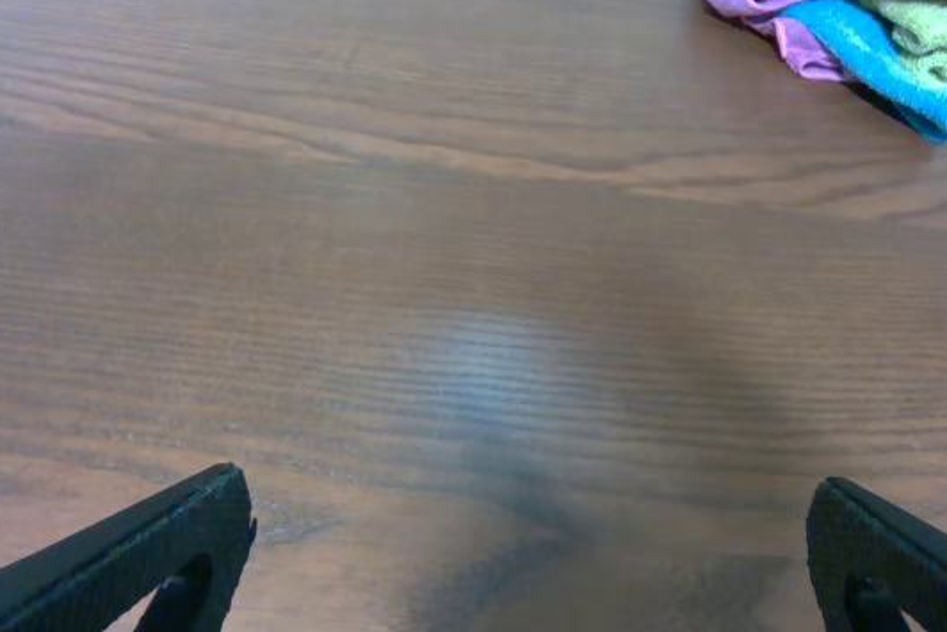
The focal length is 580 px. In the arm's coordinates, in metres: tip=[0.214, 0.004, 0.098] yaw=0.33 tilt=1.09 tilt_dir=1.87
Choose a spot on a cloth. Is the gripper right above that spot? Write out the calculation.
Cloth: pixel (841, 24)
Where the gripper would land: below the image
Gap right in the image: about 0.206 m
Gap up in the image: about 0.348 m
Image right, in the arm's axes = (cos(yaw), sin(yaw)) = (cos(0.33), sin(0.33)) = (0.946, 0.324)
Image up, in the arm's axes = (-sin(yaw), cos(yaw)) = (-0.324, 0.946)
Move = gap right * image right + gap up * image up = 0.206 * (0.946, 0.324) + 0.348 * (-0.324, 0.946) = (0.082, 0.396) m
Goal = tip + move = (0.214, 0.004) + (0.082, 0.396) = (0.296, 0.400) m
Length of the move = sqrt(0.082^2 + 0.396^2) = 0.404 m
Lined up (within 0.02 m)? 0.404 >= 0.02, so no
